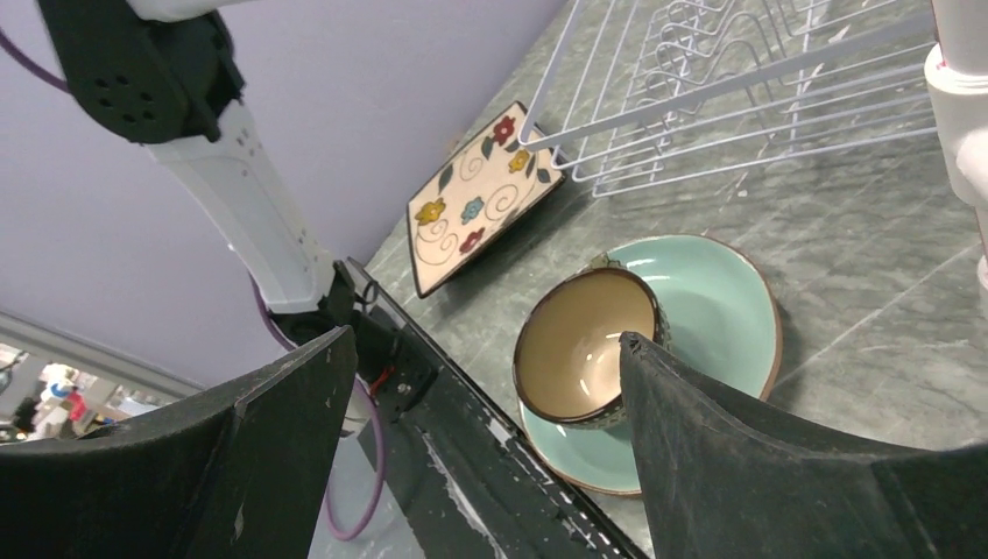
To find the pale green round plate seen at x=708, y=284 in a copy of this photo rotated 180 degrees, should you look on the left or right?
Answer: left
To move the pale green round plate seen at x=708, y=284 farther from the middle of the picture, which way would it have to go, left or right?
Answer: right
